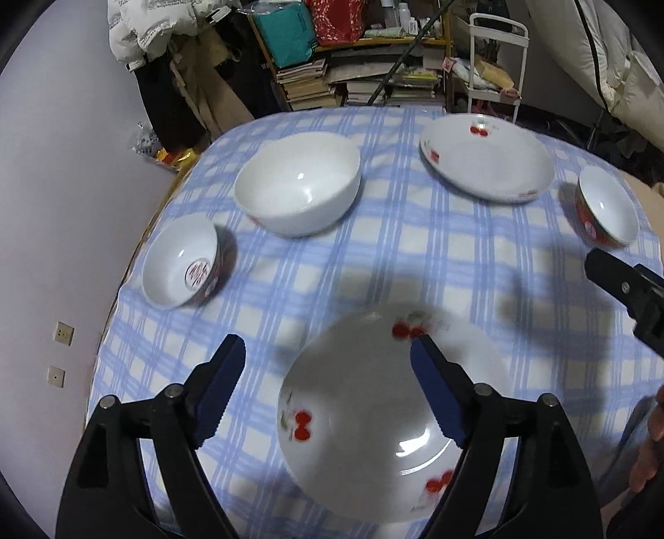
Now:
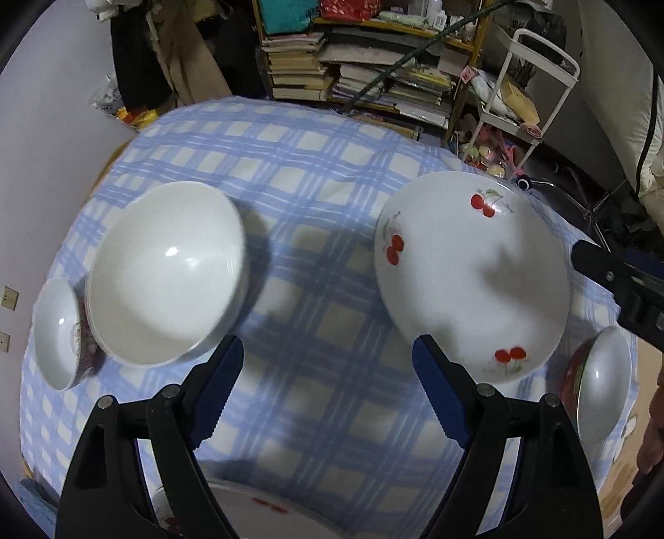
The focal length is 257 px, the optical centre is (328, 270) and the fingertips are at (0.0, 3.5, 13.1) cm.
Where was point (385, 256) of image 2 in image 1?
[430, 158]
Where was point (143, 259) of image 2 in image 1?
[270, 189]
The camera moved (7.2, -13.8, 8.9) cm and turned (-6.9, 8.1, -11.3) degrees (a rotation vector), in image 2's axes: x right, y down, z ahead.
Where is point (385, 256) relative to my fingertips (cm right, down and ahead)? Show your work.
In image 1: (430, 158)
Lens distortion: too large to triangulate
Depth ≈ 18.7 cm
Right of the camera = (x - centre x) × depth / focal length = (385 - 328) × 18.7 / 257 = 4.1 cm
Down from the camera = (y - centre y) × depth / focal length = (256 - 270) × 18.7 / 257 = -1.0 cm
Offset = (right, down, depth) - fingertips = (4.1, -1.0, 18.7) - (0.0, 3.5, 13.1) = (4.1, -4.5, 5.6) cm
Between the fingers? no
